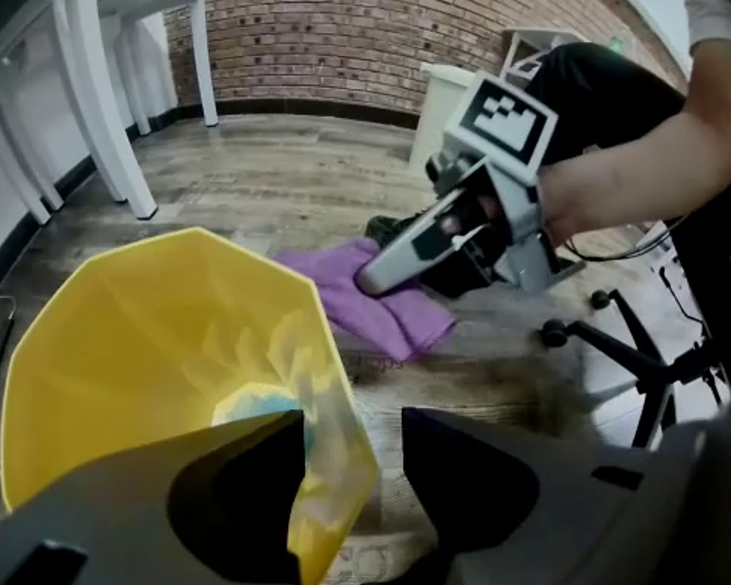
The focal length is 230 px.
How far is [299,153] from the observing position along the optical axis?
811 mm

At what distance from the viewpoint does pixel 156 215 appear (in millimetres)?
515

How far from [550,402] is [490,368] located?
183 millimetres

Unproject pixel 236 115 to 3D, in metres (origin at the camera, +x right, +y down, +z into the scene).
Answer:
(-0.757, -1.073, 1.060)

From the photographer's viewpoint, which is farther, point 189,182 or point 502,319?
point 189,182

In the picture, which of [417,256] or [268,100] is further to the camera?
[268,100]

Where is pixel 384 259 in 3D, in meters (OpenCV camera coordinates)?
(0.013, -0.024, 0.161)

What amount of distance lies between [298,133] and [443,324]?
1.16 m

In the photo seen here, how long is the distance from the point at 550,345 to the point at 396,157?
0.89 m

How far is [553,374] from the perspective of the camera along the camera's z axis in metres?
0.44

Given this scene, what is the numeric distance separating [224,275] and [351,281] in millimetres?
90

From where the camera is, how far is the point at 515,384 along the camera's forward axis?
1.355ft

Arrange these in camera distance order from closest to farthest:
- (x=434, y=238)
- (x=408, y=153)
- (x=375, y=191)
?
(x=434, y=238) → (x=375, y=191) → (x=408, y=153)

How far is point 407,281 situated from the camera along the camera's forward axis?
0.566 feet

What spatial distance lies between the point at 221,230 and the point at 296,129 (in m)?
0.80

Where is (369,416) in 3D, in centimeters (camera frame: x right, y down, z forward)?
(0.7, 20.0, 33.8)

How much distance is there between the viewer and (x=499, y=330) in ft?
1.59

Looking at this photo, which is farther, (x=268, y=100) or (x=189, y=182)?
(x=268, y=100)

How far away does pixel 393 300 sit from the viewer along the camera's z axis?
174 mm

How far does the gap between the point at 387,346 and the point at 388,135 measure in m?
1.28

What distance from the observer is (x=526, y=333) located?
0.49 meters

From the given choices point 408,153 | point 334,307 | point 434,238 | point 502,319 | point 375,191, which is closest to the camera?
point 434,238

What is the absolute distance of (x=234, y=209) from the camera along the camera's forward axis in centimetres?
56.5
